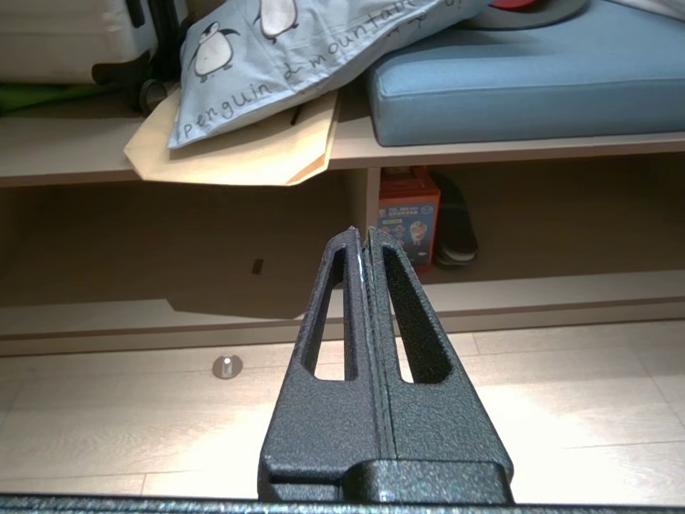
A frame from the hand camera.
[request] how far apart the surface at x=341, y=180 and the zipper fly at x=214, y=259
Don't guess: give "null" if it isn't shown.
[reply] null
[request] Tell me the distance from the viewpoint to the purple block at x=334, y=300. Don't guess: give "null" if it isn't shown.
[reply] null
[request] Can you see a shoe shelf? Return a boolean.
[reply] true
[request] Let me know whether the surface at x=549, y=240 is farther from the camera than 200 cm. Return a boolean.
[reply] false
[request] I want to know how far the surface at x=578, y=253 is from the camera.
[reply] 102.2 cm
